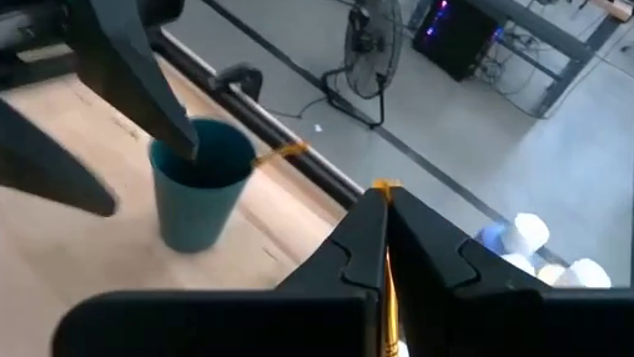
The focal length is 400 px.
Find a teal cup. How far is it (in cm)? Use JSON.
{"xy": [199, 200], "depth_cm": 30.2}
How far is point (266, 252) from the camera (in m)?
0.394
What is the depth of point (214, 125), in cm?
34.7
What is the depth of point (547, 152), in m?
2.573
